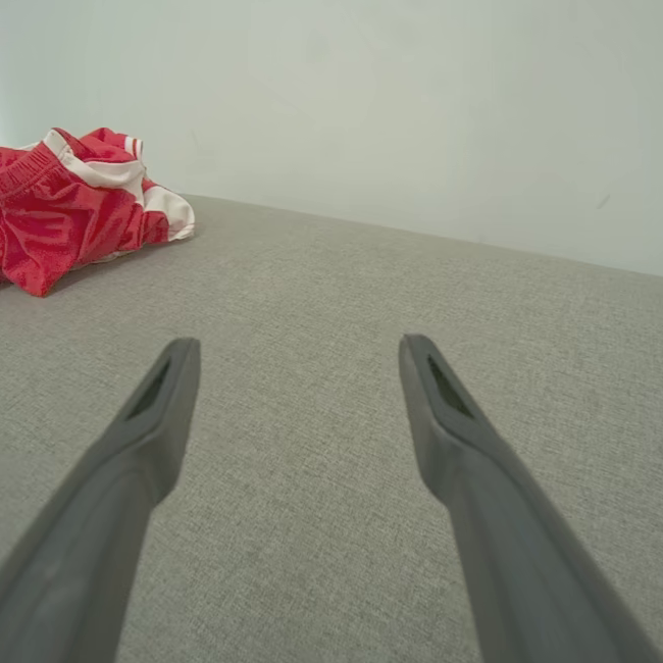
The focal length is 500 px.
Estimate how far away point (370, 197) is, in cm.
67.0
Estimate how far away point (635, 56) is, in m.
0.452
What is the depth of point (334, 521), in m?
0.204
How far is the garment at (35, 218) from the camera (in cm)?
35.4
